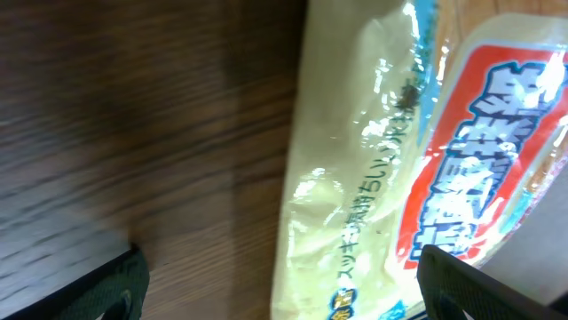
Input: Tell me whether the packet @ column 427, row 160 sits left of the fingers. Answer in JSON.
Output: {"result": false}
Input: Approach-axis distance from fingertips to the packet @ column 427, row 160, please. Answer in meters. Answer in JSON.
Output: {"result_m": 0.014}
